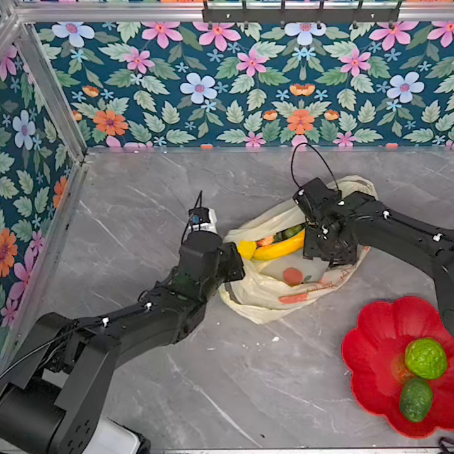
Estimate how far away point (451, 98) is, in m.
1.145
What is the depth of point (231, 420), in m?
0.819
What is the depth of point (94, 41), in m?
1.018
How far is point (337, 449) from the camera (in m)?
0.790
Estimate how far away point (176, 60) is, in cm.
106.2
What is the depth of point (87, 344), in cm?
46.9
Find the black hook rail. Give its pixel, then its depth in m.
(361, 13), 0.936 m
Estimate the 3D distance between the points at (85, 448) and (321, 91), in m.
0.877
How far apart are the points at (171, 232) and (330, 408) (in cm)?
51.0
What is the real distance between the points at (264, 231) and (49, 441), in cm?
56.3
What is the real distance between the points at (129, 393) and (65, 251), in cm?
37.0
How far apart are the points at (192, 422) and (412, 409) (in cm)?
38.2
